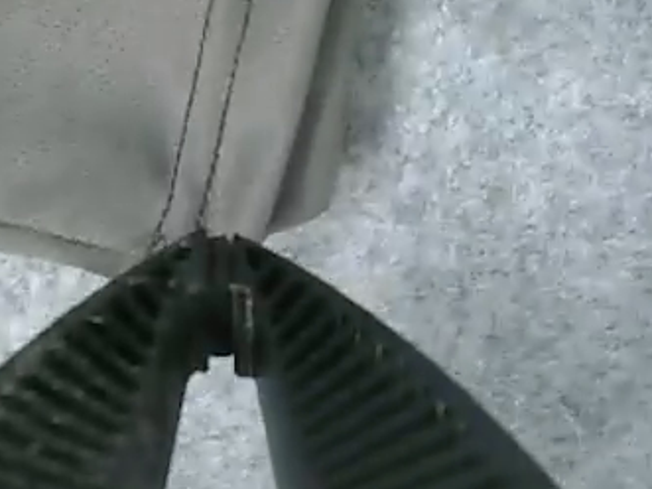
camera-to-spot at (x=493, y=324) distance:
199 mm
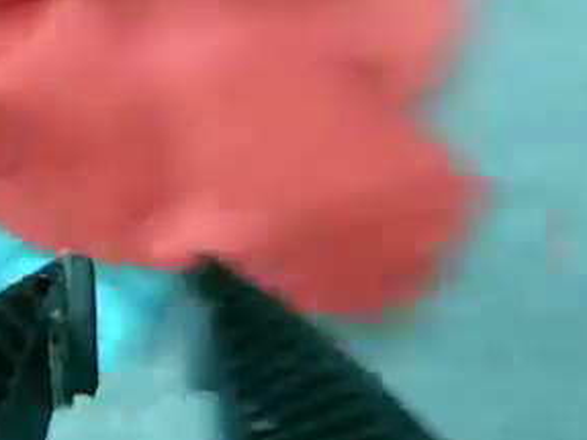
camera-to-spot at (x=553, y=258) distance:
300 mm
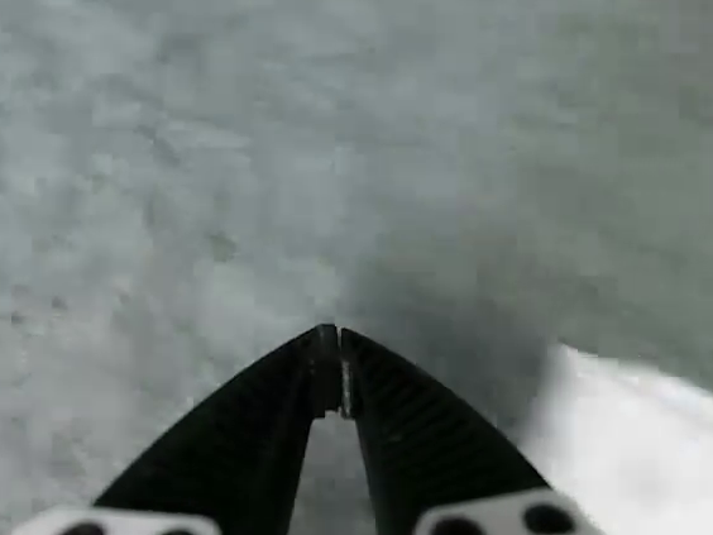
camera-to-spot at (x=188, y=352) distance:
128 mm
